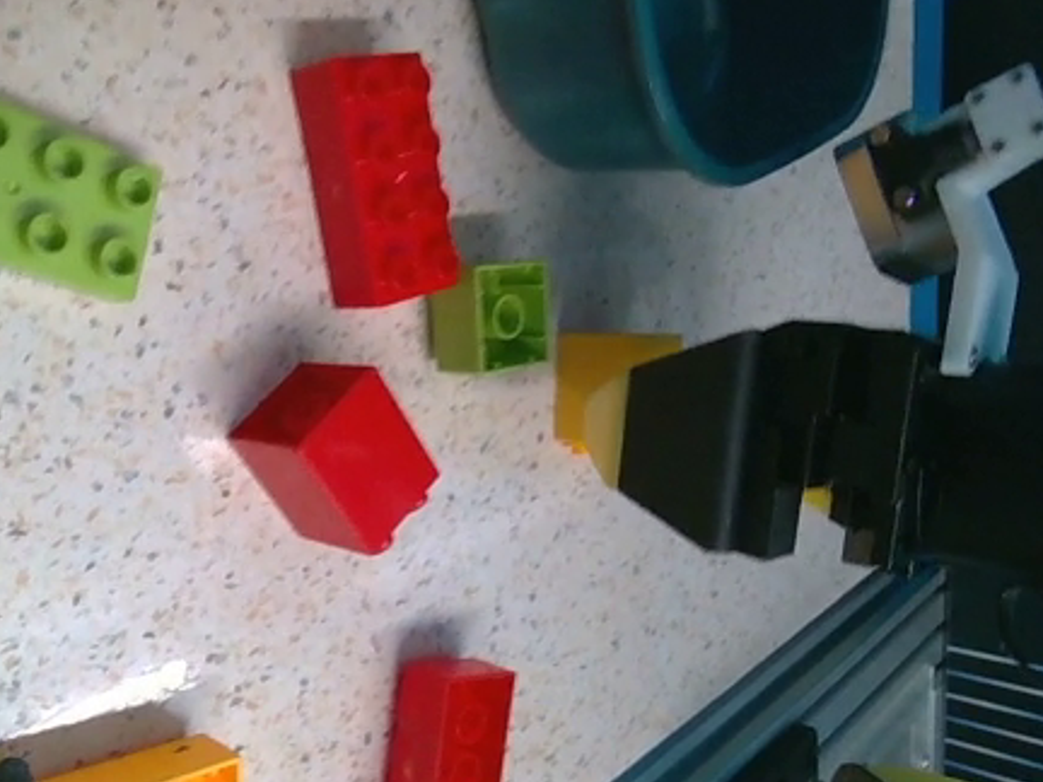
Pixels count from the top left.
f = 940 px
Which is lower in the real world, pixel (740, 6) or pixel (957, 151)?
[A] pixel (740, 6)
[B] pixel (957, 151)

A

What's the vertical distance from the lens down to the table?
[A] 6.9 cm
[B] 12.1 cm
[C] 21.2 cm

C

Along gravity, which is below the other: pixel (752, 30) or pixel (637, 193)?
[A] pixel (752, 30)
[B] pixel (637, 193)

B

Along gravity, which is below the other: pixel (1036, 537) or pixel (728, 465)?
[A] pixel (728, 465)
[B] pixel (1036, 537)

A

